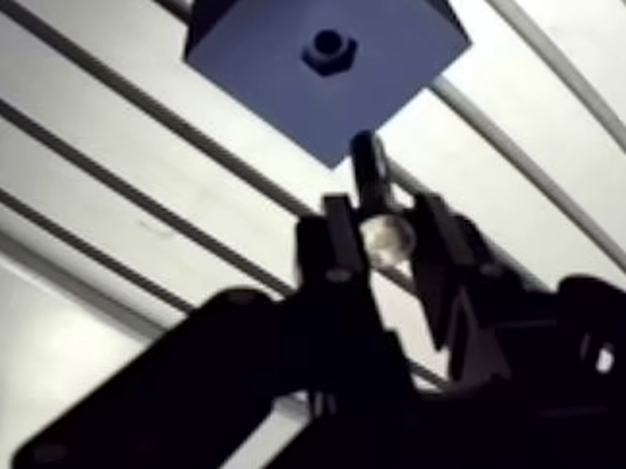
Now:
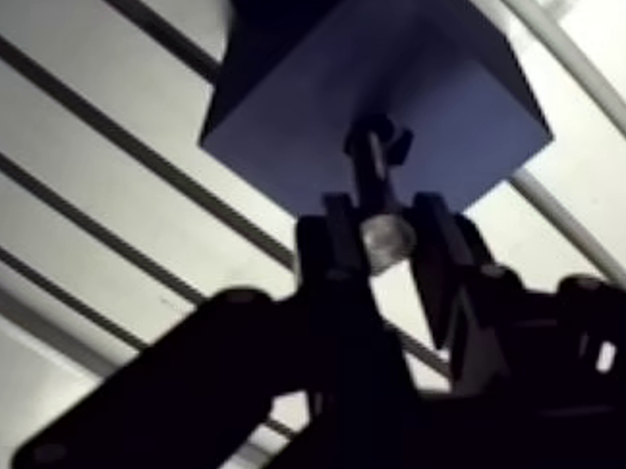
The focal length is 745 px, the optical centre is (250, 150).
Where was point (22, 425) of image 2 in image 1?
[11, 359]
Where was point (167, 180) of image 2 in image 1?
[143, 109]
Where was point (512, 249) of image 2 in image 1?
[449, 159]
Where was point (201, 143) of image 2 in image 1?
[185, 59]
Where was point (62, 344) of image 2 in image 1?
[49, 272]
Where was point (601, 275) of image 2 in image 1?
[528, 181]
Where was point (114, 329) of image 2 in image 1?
[95, 255]
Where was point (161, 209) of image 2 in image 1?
[138, 136]
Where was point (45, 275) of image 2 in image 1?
[33, 206]
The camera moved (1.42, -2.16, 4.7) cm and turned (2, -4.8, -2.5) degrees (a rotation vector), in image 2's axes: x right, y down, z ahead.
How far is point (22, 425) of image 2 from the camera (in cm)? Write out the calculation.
In image 1: (11, 359)
Lens distortion: too large to triangulate
Depth ~ 41.7 cm
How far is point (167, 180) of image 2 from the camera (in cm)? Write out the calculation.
In image 1: (143, 109)
Lens distortion: small
With the camera's turn undone = (143, 109) rotated by (-2, 4.8, 2.5) degrees = (207, 132)
Disparity in y = 132 - 180 = -48 px
Pixels from centre = 132 - 150 = -18 px
Depth = (focal length * move down - pixels from centre * move ahead) / disparity = (745 * (-2.16) - (-18) * 4.7) / (-48) = (-1609.2 - (-84.6)) / (-48) = -1524.6 / (-48) = 31.8 cm
